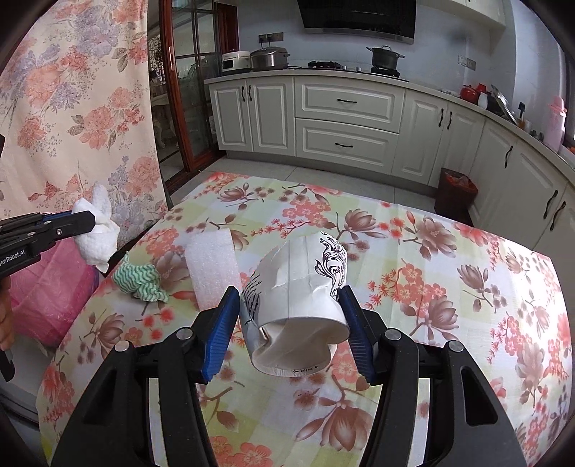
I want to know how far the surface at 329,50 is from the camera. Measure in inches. 52.1
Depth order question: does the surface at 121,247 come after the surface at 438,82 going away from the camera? no
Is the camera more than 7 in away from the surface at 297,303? no
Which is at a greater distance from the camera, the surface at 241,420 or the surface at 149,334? surface at 149,334
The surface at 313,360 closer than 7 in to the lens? yes
